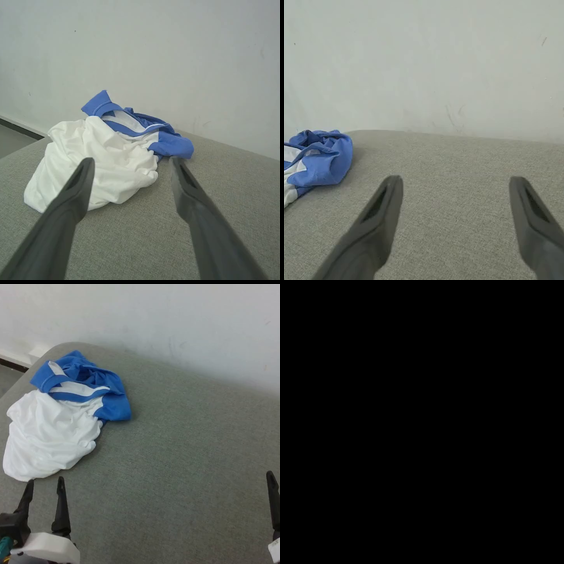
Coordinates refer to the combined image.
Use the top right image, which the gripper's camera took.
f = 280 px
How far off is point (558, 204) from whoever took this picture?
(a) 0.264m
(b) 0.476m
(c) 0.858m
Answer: (a) 0.264m
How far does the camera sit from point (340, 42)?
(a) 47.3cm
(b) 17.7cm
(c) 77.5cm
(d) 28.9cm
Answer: (c) 77.5cm
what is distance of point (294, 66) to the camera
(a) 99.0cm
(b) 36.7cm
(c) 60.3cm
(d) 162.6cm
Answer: (a) 99.0cm
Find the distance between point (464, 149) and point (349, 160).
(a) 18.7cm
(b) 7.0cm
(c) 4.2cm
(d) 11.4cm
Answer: (a) 18.7cm
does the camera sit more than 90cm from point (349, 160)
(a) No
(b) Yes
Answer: (a) No
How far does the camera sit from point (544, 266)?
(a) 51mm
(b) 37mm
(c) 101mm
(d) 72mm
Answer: (d) 72mm
